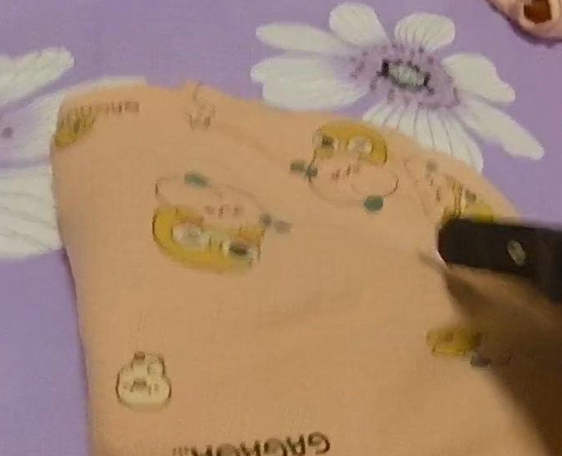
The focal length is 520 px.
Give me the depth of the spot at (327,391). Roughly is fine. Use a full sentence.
Seen from the camera, the spot at (327,391) lies at a depth of 12 cm.
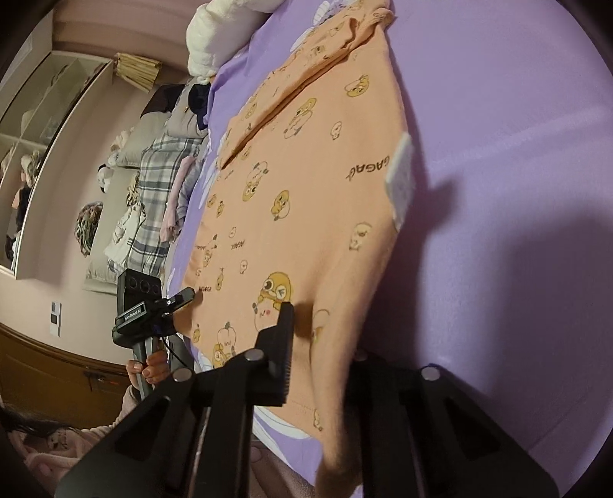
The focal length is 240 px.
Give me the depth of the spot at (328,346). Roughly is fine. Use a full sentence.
Seen from the camera, the spot at (328,346) lies at a depth of 8 cm.
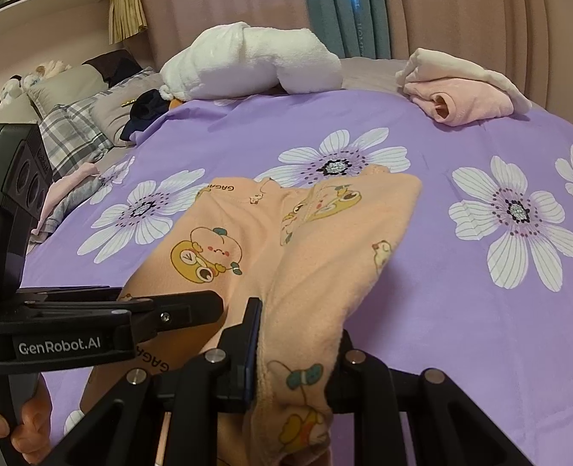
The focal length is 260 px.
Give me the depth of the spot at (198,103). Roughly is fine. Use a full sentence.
Seen from the camera, the spot at (198,103) lies at a depth of 58 cm.
